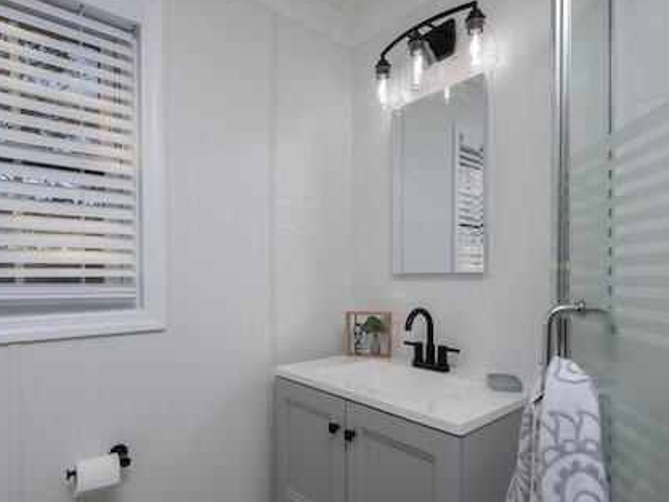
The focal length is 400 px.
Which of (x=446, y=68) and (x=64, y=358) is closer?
(x=64, y=358)

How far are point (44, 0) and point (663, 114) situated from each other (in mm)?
1617

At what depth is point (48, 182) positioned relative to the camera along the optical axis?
1.23m

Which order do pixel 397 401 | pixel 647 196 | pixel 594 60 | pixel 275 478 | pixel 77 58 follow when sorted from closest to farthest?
pixel 647 196
pixel 594 60
pixel 397 401
pixel 77 58
pixel 275 478

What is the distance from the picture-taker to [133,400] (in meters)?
1.31

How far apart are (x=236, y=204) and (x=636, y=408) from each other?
136 centimetres

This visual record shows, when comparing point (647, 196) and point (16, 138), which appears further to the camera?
point (16, 138)

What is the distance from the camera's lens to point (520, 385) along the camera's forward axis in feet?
3.97

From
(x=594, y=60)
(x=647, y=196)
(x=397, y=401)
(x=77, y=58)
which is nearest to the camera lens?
(x=647, y=196)

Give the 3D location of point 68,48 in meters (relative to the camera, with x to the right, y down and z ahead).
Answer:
(-0.81, -0.61, 1.30)

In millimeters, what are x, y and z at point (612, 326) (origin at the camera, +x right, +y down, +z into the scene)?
(519, 144, 736)

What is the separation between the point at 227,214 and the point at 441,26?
1.09 m

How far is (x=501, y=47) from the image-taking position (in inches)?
57.5

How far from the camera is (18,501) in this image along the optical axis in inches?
43.4

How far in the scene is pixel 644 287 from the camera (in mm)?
646

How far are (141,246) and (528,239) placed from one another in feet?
4.25

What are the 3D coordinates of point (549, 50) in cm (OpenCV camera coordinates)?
(69, -63, 133)

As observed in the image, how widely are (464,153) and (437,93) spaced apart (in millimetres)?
283

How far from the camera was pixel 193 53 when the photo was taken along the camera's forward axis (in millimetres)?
1529

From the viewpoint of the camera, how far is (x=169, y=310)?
1410 mm

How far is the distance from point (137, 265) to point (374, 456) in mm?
982

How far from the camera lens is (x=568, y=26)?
0.91m

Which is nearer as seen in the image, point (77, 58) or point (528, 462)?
point (528, 462)
